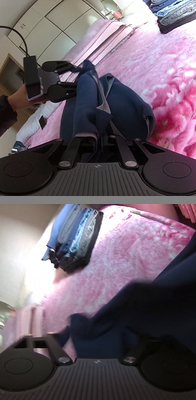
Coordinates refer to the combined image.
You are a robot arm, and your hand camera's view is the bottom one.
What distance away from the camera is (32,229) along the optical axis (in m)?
0.748

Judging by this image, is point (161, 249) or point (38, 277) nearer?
point (161, 249)

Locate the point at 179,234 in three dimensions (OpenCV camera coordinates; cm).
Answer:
(16.7, -13.9, 15.3)

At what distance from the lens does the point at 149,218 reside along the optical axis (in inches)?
8.93

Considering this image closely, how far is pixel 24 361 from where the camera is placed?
5.1cm

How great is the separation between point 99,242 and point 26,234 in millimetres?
851

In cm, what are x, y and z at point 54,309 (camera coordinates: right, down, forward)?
(-26.5, 4.4, 65.1)

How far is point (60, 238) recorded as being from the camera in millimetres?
406

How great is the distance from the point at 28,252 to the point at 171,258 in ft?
3.847

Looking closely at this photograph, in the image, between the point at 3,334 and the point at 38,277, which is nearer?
the point at 3,334

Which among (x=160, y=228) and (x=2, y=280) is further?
(x=2, y=280)

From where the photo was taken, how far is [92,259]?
0.421m

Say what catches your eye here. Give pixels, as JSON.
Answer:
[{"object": "navy garment", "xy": [167, 309]}]

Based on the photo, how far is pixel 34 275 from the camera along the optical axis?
88.1 cm

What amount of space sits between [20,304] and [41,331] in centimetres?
66.5

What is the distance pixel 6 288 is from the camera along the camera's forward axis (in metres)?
1.048

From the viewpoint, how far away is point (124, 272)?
0.260 m

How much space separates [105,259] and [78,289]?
170 millimetres
